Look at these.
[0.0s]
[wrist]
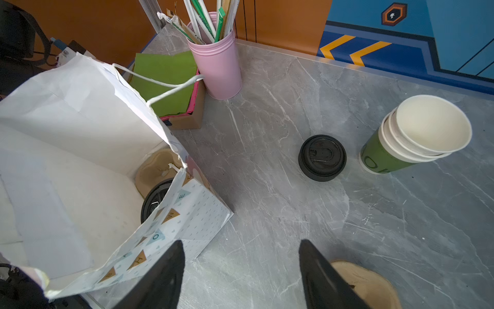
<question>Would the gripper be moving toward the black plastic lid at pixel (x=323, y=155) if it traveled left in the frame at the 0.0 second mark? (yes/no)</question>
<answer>no</answer>
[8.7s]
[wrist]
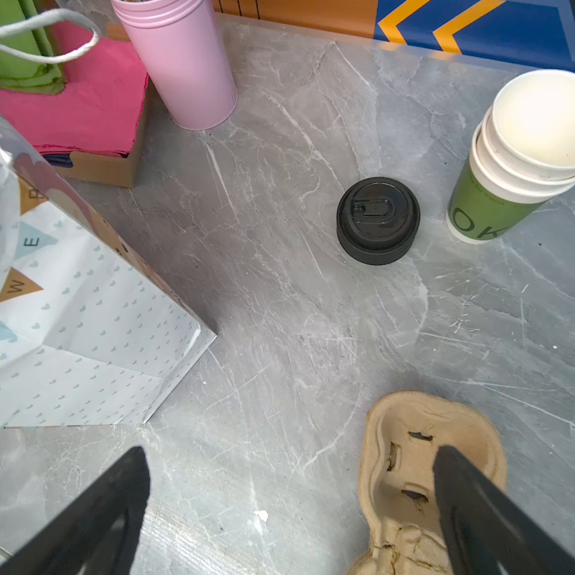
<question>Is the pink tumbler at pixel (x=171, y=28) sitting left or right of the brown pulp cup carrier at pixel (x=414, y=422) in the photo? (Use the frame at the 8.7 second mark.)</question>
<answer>left</answer>
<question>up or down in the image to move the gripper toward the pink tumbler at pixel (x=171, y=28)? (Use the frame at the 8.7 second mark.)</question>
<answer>up</answer>
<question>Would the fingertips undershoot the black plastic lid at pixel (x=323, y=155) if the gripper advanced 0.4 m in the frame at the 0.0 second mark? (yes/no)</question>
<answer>no</answer>
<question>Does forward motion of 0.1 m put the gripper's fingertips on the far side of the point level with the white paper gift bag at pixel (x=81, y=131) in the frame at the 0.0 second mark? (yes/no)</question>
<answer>no</answer>
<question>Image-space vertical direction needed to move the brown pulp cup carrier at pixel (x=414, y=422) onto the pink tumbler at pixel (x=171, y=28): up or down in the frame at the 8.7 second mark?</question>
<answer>up</answer>
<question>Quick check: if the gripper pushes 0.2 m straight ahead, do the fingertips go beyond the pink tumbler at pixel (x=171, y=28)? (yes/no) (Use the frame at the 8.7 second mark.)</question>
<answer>no</answer>
